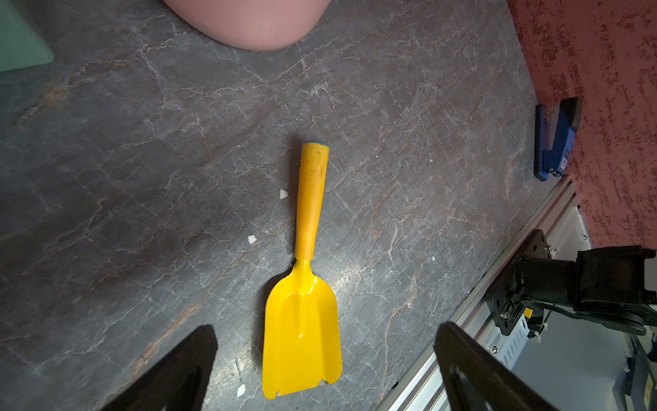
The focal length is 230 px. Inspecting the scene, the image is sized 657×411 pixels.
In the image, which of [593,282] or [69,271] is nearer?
[69,271]

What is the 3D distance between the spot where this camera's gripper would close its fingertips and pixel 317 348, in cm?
13.7

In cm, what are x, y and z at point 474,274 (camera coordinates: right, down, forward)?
(22.2, 9.9, 34.3)

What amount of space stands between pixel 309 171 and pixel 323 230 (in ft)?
0.20

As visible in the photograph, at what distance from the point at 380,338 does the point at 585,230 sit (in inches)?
24.39

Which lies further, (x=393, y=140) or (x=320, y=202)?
(x=393, y=140)

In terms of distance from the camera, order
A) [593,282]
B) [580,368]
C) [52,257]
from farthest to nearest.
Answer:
[580,368]
[593,282]
[52,257]

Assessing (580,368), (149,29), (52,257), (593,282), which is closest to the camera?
(52,257)

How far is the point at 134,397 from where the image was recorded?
0.197 feet

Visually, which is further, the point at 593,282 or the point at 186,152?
the point at 593,282

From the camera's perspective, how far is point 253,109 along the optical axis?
0.22m

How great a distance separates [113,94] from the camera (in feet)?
0.56

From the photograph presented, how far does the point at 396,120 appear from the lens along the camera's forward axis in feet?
0.99

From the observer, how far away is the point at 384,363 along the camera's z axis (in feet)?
0.84

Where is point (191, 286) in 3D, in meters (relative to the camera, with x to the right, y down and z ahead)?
(-0.106, 0.061, 0.182)

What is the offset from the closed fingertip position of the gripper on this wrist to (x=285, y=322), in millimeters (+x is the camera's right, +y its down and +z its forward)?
(-35, 48, 110)

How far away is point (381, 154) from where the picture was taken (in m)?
0.28

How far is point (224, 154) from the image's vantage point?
0.20m

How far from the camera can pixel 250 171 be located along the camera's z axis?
0.21 meters

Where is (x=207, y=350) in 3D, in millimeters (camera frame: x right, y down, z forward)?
(-46, 53, 89)

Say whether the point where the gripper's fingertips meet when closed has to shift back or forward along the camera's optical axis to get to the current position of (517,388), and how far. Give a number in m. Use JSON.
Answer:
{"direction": "back", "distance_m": 0.034}

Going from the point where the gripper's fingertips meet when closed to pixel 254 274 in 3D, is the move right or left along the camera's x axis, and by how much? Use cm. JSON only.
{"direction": "left", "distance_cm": 6.3}

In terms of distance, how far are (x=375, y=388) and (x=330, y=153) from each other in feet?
0.80

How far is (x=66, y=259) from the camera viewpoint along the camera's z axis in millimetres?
152

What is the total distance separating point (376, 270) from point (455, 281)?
0.454 ft

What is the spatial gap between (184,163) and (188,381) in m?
0.16

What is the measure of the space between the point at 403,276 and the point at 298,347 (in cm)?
14.6
